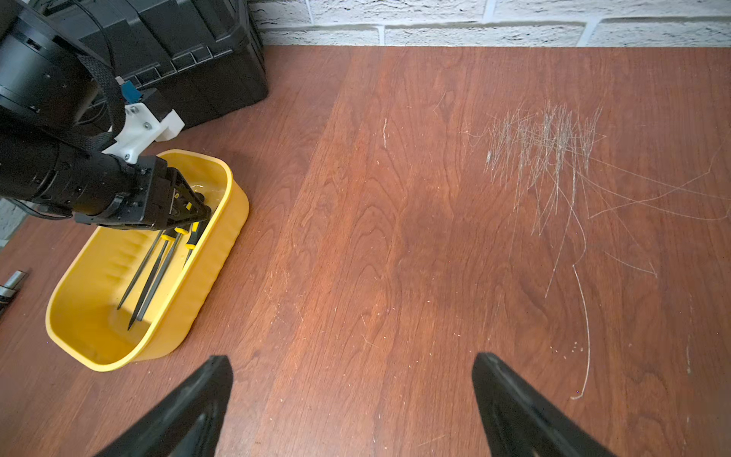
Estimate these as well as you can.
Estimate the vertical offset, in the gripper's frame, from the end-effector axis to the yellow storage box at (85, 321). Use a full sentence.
The TCP, moving up or down in gripper coordinates to center on the yellow storage box at (85, 321), needs to go 6.0 inches down.
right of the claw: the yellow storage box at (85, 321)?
Nope.
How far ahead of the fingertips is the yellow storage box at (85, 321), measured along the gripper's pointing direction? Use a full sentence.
Only counting the approach direction, the yellow storage box at (85, 321) is forward of the fingertip plane by 6.6 inches.
